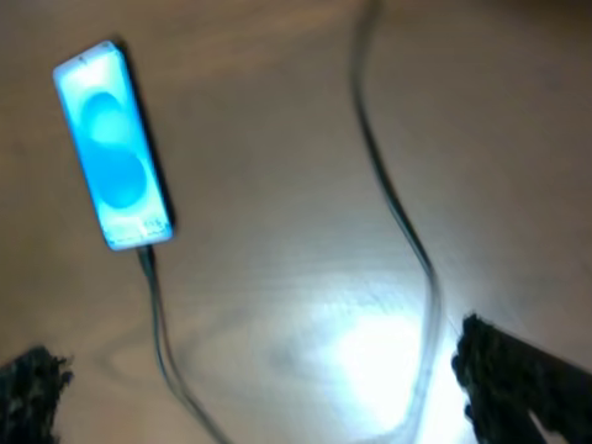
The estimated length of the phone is 6.5 in.
